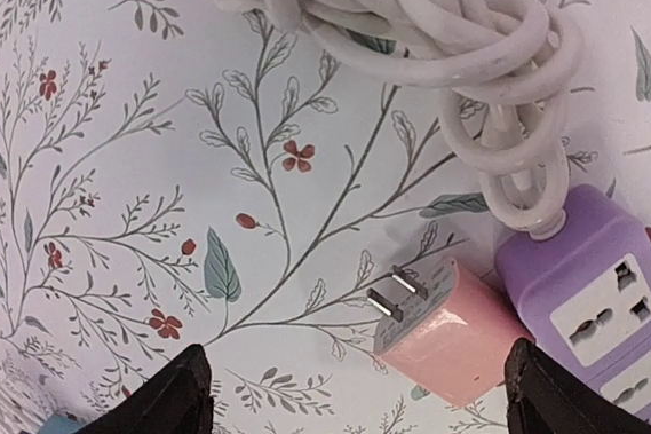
Input: Is the purple power strip @ 588,289 further left than the gripper is?
Output: no
Input: Please report the distance between the fingertips and the plug @ 451,333. Use inches.
Output: ~1.4 in
Input: How far must the end effector move forward until its tips are level with the purple power strip @ 588,289, in inches?
Output: ~0.5 in
